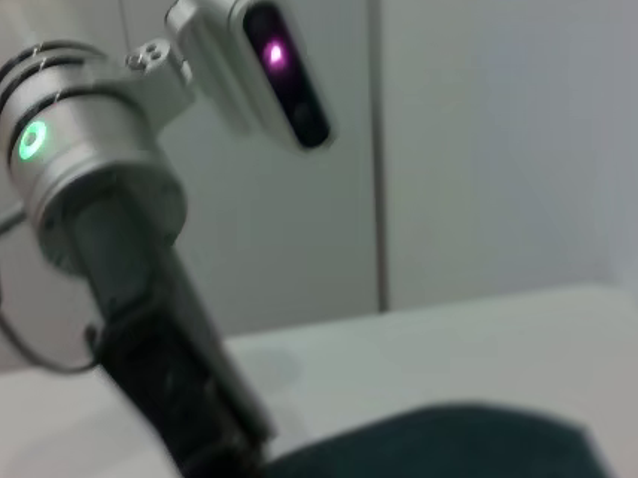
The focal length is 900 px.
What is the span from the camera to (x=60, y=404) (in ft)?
2.213

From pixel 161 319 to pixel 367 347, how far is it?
46.7 centimetres

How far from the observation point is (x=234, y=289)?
5.011 feet

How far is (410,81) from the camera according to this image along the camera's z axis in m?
1.169

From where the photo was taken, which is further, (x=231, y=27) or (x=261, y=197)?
(x=261, y=197)

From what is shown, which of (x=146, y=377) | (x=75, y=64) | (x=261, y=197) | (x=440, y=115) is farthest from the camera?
(x=261, y=197)

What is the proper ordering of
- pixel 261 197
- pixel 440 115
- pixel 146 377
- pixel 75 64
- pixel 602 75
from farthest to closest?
pixel 261 197
pixel 440 115
pixel 602 75
pixel 75 64
pixel 146 377

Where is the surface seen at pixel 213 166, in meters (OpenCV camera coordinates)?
(-0.169, -0.117, 1.443)

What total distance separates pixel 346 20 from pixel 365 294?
466 millimetres

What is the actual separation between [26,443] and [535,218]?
49.3 cm

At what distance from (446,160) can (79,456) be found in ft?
2.018

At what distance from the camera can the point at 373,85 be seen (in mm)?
1398

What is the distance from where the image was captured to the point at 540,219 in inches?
33.44

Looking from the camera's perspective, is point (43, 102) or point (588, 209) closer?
point (43, 102)

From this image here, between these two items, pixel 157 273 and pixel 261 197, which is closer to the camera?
pixel 157 273

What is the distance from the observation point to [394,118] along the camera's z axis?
4.206 ft

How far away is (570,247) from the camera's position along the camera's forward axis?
0.803 m

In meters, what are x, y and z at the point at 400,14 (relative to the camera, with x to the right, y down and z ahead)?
(0.105, -0.291, 1.165)

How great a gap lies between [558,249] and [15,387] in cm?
48.1

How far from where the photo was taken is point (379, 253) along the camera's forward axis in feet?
4.996

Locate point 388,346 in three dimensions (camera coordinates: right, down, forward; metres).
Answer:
(0.056, 0.087, 0.733)

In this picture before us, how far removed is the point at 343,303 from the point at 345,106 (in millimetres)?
345

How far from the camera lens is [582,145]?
2.411ft
